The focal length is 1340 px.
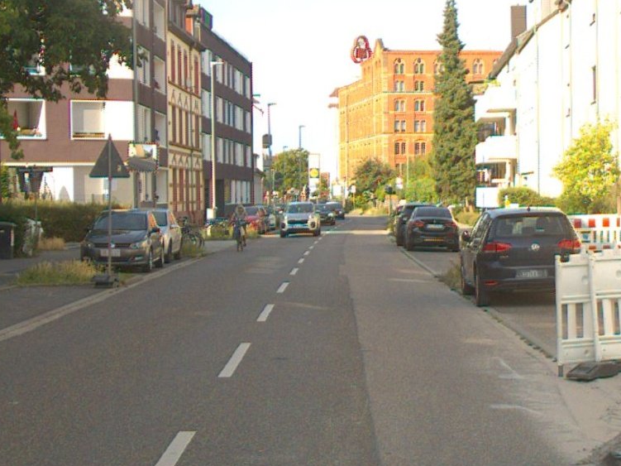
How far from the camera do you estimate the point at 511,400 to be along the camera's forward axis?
35.2 feet

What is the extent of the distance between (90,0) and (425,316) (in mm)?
28757

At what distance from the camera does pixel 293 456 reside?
8337 millimetres

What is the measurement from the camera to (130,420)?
9.81 meters

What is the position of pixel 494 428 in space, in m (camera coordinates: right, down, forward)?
(1.30, 1.31, 9.37)

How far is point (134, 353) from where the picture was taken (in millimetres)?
14510

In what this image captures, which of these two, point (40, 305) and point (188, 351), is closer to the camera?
point (188, 351)

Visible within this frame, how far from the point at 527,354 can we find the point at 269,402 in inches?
166

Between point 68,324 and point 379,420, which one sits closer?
point 379,420

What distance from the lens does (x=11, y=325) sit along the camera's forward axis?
18236mm

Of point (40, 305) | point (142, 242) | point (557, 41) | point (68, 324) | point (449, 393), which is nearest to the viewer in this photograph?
point (449, 393)

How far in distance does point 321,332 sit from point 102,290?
31.4 feet

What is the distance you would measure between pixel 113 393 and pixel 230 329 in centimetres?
571

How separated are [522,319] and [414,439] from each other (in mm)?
9195

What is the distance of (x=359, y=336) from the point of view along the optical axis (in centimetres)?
1597

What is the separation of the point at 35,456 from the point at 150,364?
488 centimetres

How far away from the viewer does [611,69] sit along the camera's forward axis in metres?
46.5

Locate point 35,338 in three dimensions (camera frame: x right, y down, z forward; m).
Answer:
(-3.40, 1.24, 16.78)

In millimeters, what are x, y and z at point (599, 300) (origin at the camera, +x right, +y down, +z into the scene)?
(2671, 595, 12267)

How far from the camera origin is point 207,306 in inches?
817

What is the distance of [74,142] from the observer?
63882mm

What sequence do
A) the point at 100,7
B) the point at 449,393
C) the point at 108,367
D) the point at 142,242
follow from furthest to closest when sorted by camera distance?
the point at 100,7 → the point at 142,242 → the point at 108,367 → the point at 449,393

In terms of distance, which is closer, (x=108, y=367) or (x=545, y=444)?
(x=545, y=444)
